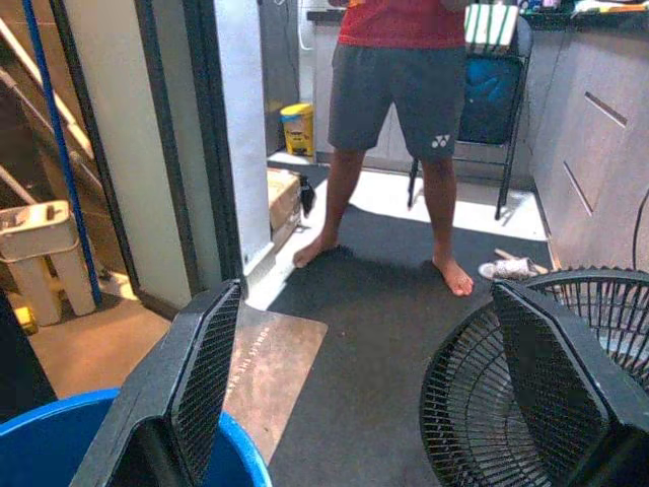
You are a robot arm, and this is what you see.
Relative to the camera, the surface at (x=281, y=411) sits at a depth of 0.968 m.
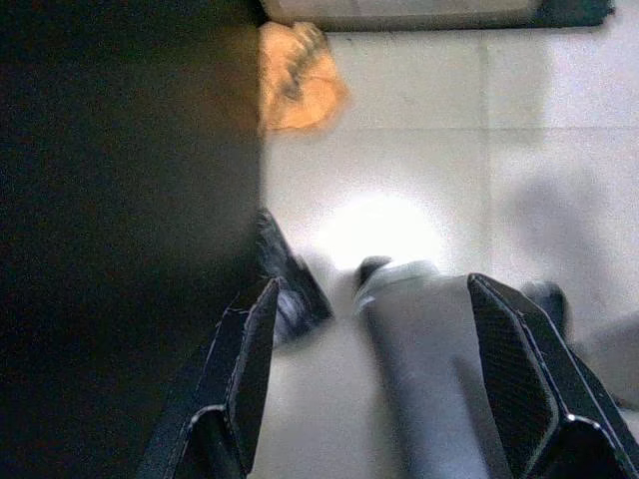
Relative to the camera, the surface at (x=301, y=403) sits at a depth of 0.610 m.
